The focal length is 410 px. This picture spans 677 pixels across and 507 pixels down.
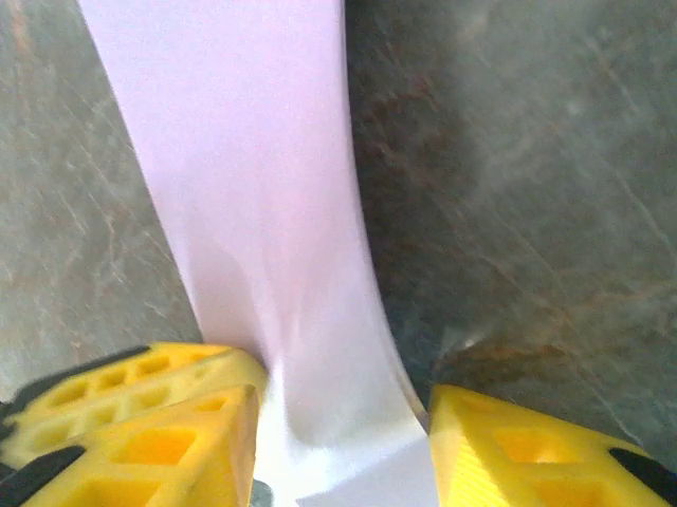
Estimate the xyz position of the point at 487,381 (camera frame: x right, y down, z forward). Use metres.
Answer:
(0.031, 0.028, 0.087)

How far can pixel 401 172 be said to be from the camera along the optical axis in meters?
0.082

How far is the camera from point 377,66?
78 mm

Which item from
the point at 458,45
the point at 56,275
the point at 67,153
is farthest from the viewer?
the point at 56,275

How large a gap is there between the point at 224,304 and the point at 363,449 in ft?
0.194

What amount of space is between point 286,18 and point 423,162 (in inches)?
1.62

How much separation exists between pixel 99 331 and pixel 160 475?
0.529 feet

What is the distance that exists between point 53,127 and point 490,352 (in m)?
0.169

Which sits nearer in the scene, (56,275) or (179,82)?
(179,82)

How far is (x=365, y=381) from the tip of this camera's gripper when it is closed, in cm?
1.1

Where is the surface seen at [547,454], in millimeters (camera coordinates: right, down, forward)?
(35, 35, 70)

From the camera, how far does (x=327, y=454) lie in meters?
0.119

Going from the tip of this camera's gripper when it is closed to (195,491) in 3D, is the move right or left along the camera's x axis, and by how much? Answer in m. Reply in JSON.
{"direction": "left", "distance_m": 0.021}

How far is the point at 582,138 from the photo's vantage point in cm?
6.4

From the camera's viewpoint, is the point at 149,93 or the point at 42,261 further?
the point at 42,261

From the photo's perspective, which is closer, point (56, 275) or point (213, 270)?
point (213, 270)

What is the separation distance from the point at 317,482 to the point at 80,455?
0.081 m

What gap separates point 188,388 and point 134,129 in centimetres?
7.9

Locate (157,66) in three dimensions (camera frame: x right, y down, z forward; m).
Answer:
(-0.050, -0.050, 0.111)

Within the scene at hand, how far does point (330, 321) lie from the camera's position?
0.342ft

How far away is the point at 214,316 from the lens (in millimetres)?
135

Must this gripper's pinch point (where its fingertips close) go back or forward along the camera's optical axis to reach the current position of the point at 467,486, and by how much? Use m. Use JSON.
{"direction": "back", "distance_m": 0.026}

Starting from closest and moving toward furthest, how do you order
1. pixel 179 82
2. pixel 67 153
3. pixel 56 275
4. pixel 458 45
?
pixel 458 45 → pixel 179 82 → pixel 67 153 → pixel 56 275

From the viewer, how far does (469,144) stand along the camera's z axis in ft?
0.241

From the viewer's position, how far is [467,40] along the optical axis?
0.224 ft

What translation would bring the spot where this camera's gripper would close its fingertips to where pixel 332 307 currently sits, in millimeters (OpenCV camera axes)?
(-3, -21, 9)

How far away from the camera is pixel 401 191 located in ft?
0.275
